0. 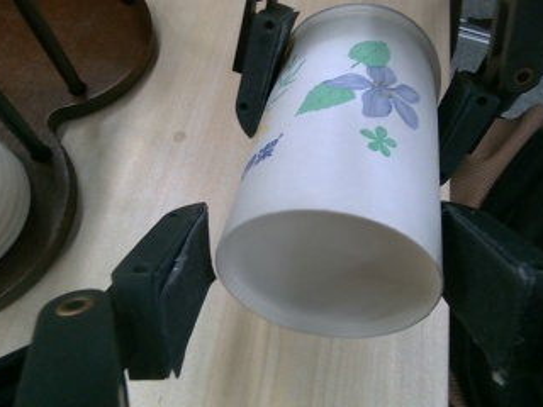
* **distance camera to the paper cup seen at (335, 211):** 6.3 cm.
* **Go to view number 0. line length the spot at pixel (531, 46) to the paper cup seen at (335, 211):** 7.6 cm.
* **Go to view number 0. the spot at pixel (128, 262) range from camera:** 7.3 cm.
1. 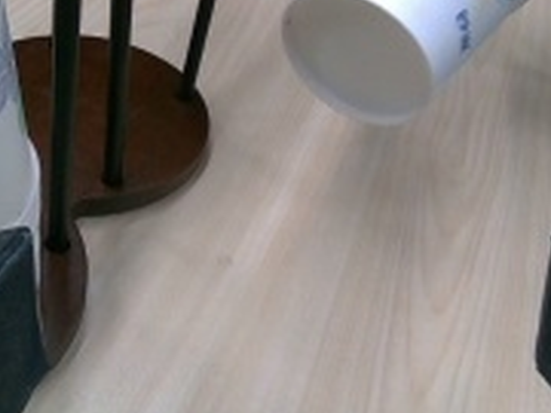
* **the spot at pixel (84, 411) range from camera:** 19.2 cm.
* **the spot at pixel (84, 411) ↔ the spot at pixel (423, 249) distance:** 15.2 cm.
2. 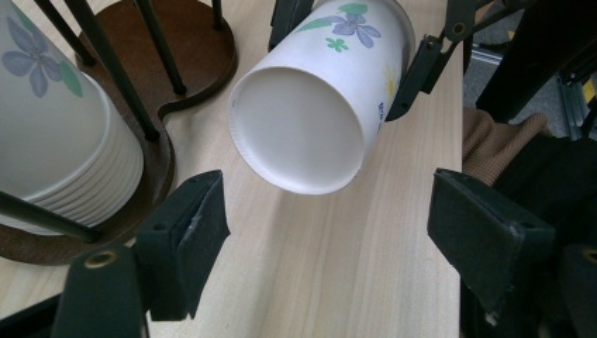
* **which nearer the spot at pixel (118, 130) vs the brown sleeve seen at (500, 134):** The spot at pixel (118, 130).
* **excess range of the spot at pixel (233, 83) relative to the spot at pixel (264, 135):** 10.4 cm.
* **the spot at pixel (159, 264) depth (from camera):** 6.4 cm.
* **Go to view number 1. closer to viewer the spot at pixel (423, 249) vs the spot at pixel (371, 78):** The spot at pixel (371, 78).
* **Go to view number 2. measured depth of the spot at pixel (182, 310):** 6.8 cm.
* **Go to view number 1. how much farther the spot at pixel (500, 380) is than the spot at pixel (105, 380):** 3.9 cm.
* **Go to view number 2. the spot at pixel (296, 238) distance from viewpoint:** 18.0 cm.
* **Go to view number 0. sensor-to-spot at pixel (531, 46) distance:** 9.2 cm.
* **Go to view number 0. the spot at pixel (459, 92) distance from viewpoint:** 10.9 cm.
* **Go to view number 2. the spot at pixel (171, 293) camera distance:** 6.6 cm.
